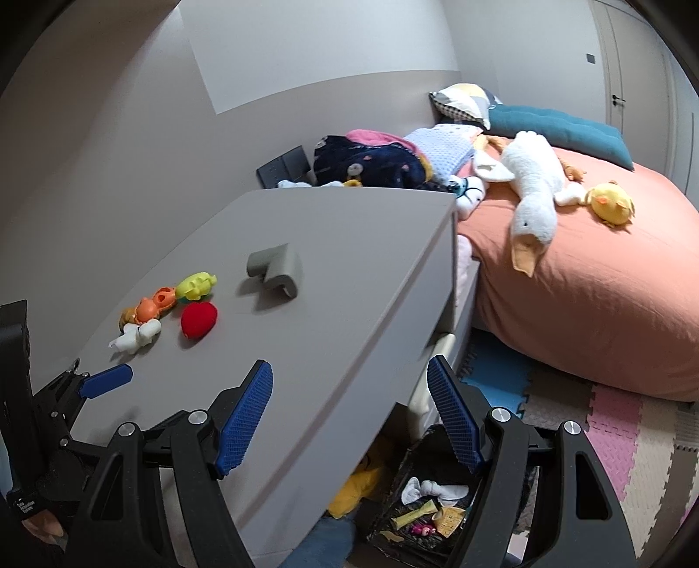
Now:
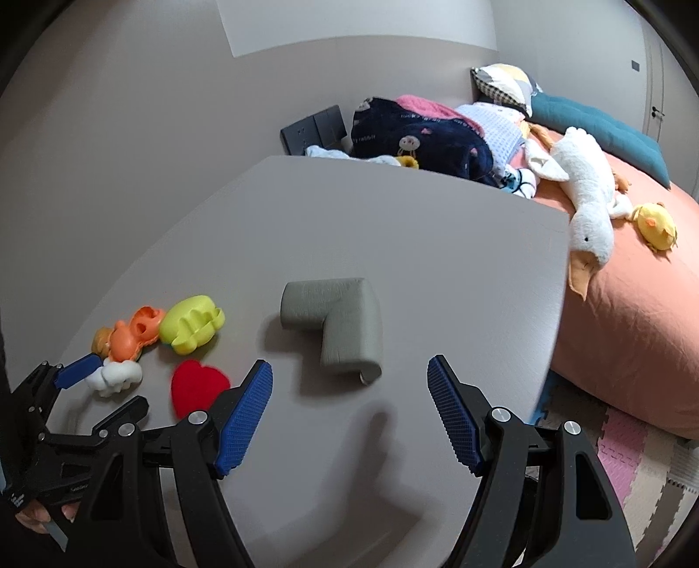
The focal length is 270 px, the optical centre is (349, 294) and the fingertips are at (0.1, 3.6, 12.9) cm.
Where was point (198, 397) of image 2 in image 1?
[200, 321]
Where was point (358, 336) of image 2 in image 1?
[282, 266]
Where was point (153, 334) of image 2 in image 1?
[170, 301]
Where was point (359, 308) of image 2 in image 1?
[284, 255]
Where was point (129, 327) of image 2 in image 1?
[151, 299]
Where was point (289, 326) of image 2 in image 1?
[251, 273]
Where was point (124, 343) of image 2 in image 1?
[147, 309]
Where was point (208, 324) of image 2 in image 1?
[206, 281]
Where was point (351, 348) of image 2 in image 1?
[277, 271]
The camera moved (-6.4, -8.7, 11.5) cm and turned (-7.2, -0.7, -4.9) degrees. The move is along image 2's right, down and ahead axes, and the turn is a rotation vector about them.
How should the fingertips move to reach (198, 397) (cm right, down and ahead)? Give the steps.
In image 1: (200, 321)
Lens distortion: too large to triangulate
Estimated depth ≈ 13.8 cm
Right of the camera ≈ -9.3 cm
Down from the camera ≈ 6.3 cm
From the fingertips = (right, down, depth) − fingertips = (-9.3, 6.3, 13.8) − (0.1, 3.6, 12.9) = (-9.4, 2.7, 0.9) cm
Between the fingers? no
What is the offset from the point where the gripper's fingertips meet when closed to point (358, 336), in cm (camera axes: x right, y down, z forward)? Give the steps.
In image 1: (282, 266)
Lens distortion: small
Without the rotation = (282, 266) rotated by (7.2, 0.7, 4.9) degrees = (288, 226)
Parallax in y = 226 − 336 = -110 px
Pixels from centre = 226 − 294 = -68 px
Depth = (focal length × move down − pixels from centre × move ahead) / parallax = (270 × (-8.7) − (-68) × 11.5) / (-110) = (-2349 − (-782)) / (-110) = -1567 / (-110) = 14.2 cm
Right of the camera = (x − centre x) × depth / focal length = (358 − 349) × 14.2 / 270 = 0.5 cm
Down from the camera = (y − centre y) × depth / focal length = (336 − 294) × 14.2 / 270 = 2.2 cm
From the fingertips = (right, down, depth) − fingertips = (0.5, 2.2, 14.2) − (0.1, 3.6, 12.9) = (0.4, -1.4, 1.3) cm
Between the fingers? no
